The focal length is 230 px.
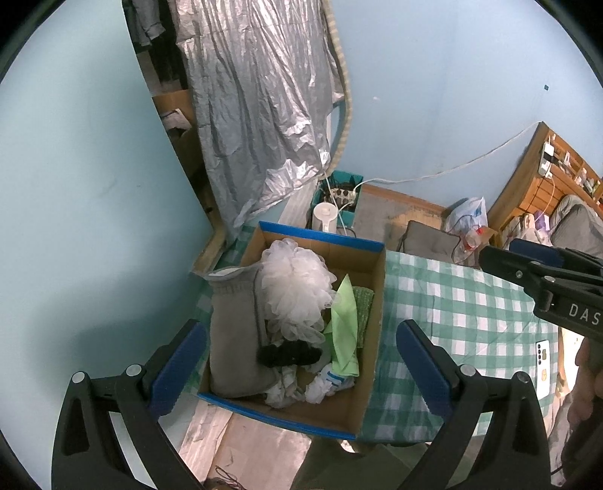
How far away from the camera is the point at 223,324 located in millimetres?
272

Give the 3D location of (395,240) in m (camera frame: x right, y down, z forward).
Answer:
(0.582, -0.080, 1.315)

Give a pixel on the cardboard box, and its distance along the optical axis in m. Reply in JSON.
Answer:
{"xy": [371, 302], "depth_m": 0.371}

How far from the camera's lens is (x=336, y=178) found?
4.772 ft

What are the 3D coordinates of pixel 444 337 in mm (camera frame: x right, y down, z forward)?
(288, 168, 371)

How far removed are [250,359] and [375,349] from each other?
173mm

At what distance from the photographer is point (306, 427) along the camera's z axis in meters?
0.232

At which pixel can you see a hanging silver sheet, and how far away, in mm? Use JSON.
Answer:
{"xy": [260, 113], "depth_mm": 432}

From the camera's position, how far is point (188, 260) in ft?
1.369

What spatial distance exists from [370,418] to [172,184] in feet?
1.692

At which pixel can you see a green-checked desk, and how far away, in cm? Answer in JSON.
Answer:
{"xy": [471, 313], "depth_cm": 38.8}

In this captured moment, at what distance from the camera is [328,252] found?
420 mm

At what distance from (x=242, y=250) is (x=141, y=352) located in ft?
0.993

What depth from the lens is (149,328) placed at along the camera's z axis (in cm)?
33.2

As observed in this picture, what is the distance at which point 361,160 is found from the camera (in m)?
1.319

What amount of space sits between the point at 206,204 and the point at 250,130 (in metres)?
0.212

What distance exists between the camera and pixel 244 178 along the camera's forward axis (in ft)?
1.543

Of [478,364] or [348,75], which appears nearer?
[478,364]

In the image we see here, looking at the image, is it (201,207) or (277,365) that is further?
(201,207)

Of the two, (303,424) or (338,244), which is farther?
(338,244)
